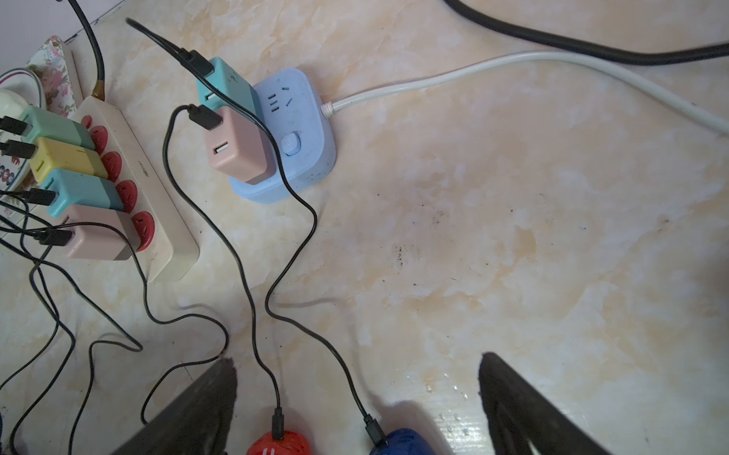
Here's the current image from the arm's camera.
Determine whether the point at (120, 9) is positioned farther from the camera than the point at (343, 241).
yes
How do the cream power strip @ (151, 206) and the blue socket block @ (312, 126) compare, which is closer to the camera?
the blue socket block
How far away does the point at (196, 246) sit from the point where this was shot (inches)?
about 10.8 inches
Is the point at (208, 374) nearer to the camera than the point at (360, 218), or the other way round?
the point at (208, 374)
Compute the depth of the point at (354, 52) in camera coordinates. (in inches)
about 10.0 inches
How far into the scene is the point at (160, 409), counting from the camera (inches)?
about 10.3 inches
